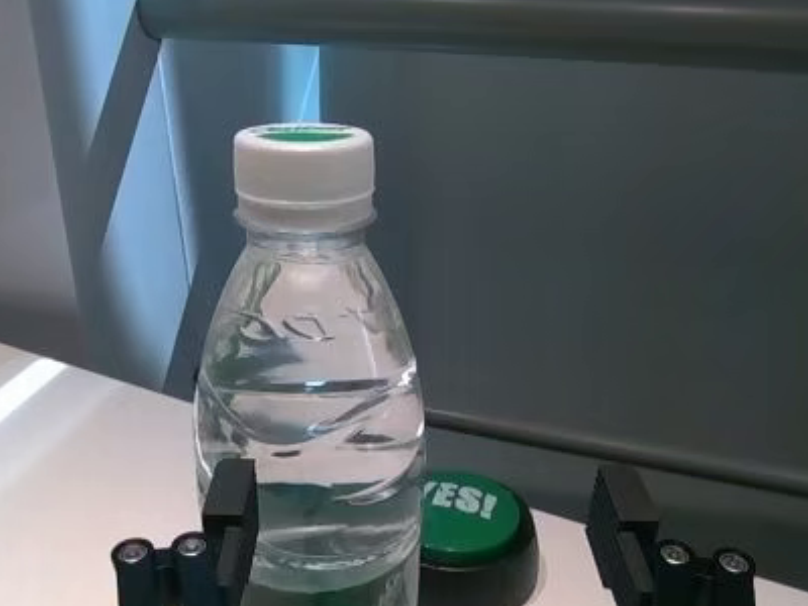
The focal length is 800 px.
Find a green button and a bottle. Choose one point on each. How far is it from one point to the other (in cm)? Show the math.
Green button: pixel (469, 510), depth ≈ 36.3 cm
Bottle: pixel (308, 376), depth ≈ 17.1 cm
Gap in the image plane ≈ 8.2 cm
Depth gap = 36.3 - 17.1 = 19.2 cm
Distance = √(gap in the image plane² + depth gap²) = √(8.2² + 19.2²) = 20.9 cm
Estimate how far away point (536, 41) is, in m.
0.559
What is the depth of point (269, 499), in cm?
17.7
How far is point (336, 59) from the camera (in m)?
0.880
